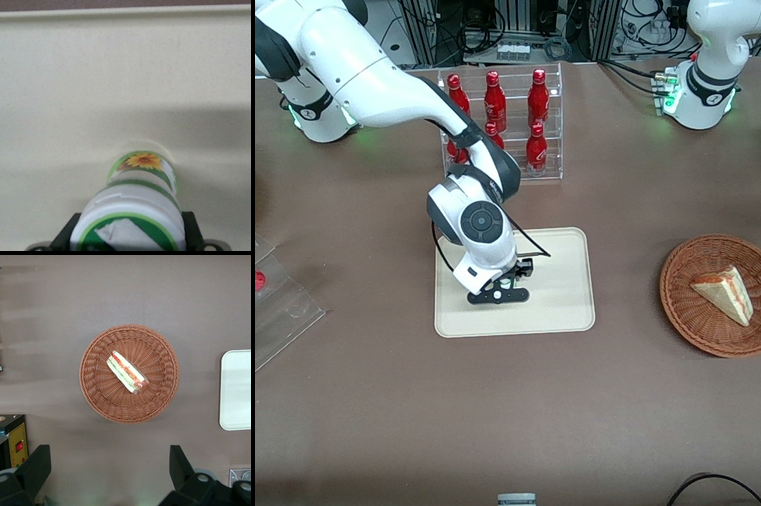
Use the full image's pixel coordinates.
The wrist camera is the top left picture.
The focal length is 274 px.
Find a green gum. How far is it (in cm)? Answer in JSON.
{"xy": [133, 234], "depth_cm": 11.7}
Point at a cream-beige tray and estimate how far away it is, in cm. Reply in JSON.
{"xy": [6, 99], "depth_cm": 19.8}
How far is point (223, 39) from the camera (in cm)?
18.1
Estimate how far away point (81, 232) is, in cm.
11.8
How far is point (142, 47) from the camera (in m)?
0.185
